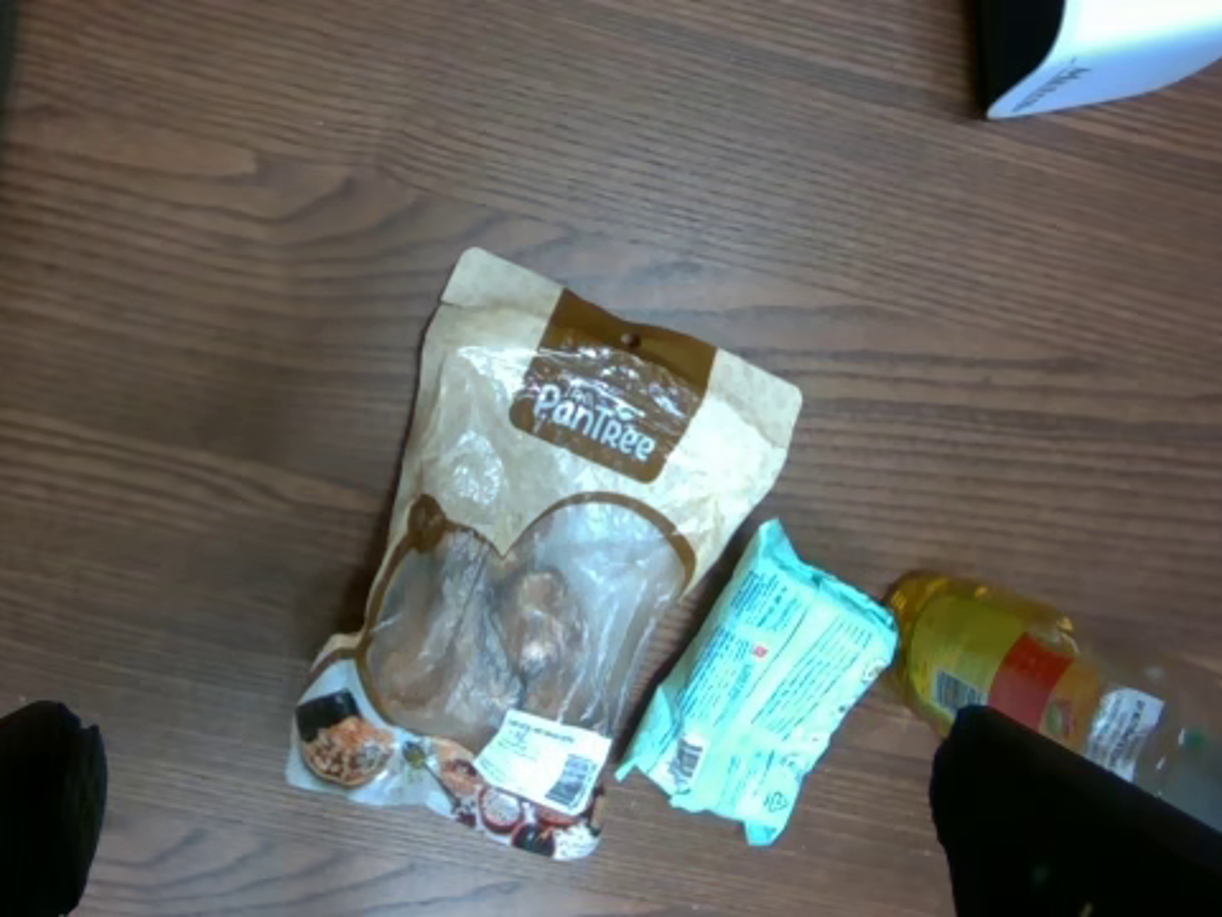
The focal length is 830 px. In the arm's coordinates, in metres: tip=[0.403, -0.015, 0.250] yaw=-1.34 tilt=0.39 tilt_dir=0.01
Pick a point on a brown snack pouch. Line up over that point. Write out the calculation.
Brown snack pouch: pixel (602, 431)
Where the gripper would land: (434, 500)
Offset right in the picture ≈ 0.068 m
Offset up in the picture ≈ 0.026 m
Picture right, in the arm's axes = (cos(yaw), sin(yaw)) = (cos(-1.34), sin(-1.34)) = (0.229, -0.973)
Picture up, in the arm's axes = (-sin(yaw), cos(yaw)) = (0.973, 0.229)
Move = offset right × picture right + offset up × picture up = 0.068 × (0.229, -0.973) + 0.026 × (0.973, 0.229) = (0.041, -0.060) m
Target = tip + move = (0.403, -0.015) + (0.041, -0.060) = (0.444, -0.075) m
Distance to move = √(0.041² + (-0.060)²) = 0.073 m
Lined up already (within 0.02 m)? 0.073 ≥ 0.02, so no
